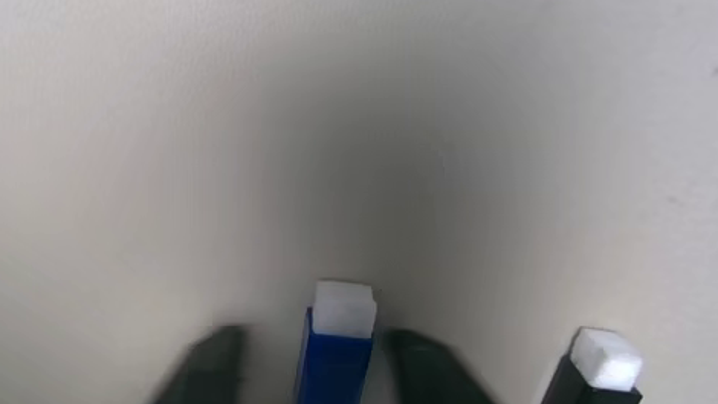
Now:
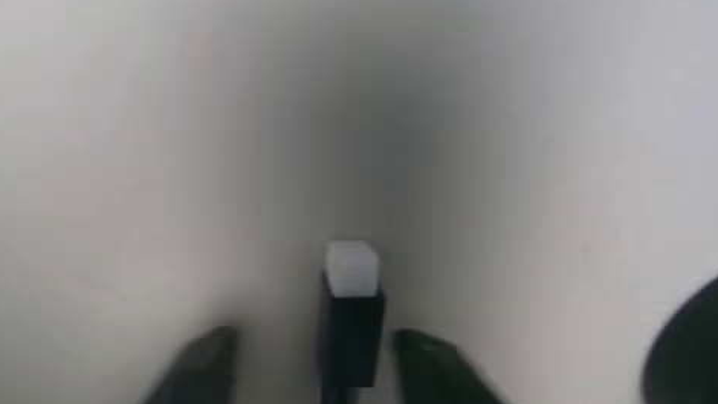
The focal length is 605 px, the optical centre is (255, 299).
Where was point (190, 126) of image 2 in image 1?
[501, 220]
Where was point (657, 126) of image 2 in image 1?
out of view
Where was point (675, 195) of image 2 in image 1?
out of view
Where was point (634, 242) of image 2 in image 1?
out of view
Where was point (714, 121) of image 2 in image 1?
out of view
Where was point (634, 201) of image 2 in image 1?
out of view
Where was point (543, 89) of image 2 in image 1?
out of view
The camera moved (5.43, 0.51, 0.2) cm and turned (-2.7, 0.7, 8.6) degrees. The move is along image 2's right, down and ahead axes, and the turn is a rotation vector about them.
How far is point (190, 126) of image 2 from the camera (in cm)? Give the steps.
Match in image 1: (501, 220)
Lens distortion: small
With the camera's turn undone = (501, 220) rotated by (2.7, -0.7, -8.6) degrees = (478, 156)
Disparity in x = 478 - 190 = 288 px
Pixels from centre = 478 - 255 = 223 px
Depth = (focal length × move right - pixels from centre × move ahead) / disparity = (605 × 5.43 - 223 × 0.2) / 288 = (3285.15 - 44.6) / 288 = 3240.55 / 288 = 11.3 cm
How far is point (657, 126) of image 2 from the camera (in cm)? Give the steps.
Match in image 1: out of view, so can't triangulate
Depth ≈ 11.5 cm
